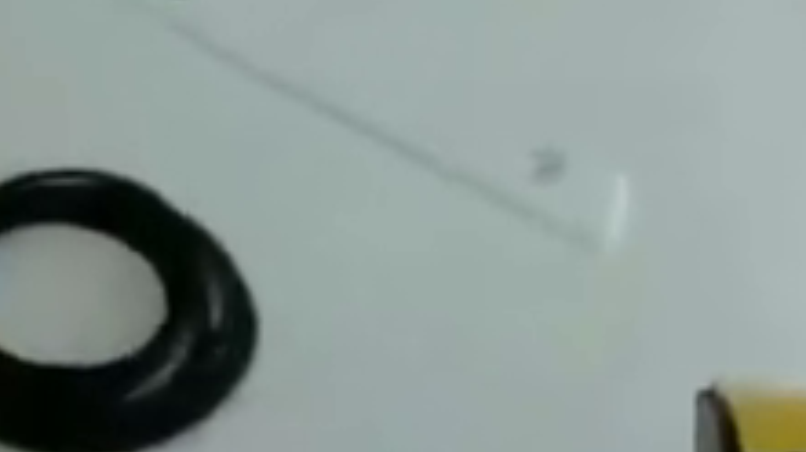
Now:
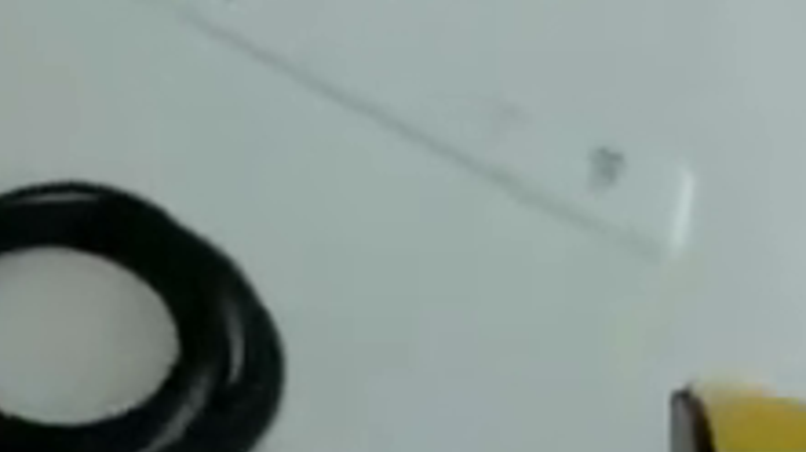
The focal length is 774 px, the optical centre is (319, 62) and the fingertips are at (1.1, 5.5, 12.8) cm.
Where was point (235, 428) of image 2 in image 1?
[212, 377]
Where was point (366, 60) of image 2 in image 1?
[338, 73]
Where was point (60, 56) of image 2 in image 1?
[63, 61]
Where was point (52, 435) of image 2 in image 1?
[56, 375]
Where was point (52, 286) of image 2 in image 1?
[58, 253]
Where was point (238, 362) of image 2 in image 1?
[217, 324]
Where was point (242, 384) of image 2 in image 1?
[219, 342]
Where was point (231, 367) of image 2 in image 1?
[210, 327]
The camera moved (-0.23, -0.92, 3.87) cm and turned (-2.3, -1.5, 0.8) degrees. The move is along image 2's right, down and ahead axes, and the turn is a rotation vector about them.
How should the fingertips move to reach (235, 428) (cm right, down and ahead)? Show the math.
In image 1: (212, 377)
Lens distortion: too large to triangulate
Depth by eye ≈ 18.5 cm
Right of the camera ≈ -2.2 cm
Down from the camera ≈ 9.6 cm
Offset = (right, down, depth) - fingertips = (-2.2, 9.6, 18.5) - (1.1, 5.5, 12.8) = (-3.3, 4.1, 5.7) cm
Would closing now pinch that exact spot? no
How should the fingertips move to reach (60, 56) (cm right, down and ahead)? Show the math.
In image 1: (63, 61)
Lens distortion: small
With the camera's turn undone = (63, 61) rotated by (2.3, 1.5, -0.8) degrees = (85, 33)
Disparity in x = 85 - 60 = 25 px
Pixels from centre = 85 - 319 = -234 px
Depth = (focal length × move right - pixels from centre × move ahead) / disparity = (774 × (-0.23) - (-234) × 3.87) / 25 = (-178.02 - (-905.58)) / 25 = 727.56 / 25 = 29.1 cm
Right of the camera ≈ -10.1 cm
Down from the camera ≈ -0.2 cm
Offset = (right, down, depth) - fingertips = (-10.1, -0.2, 29.1) - (1.1, 5.5, 12.8) = (-11.2, -5.7, 16.3) cm
Would closing now pinch that exact spot? no
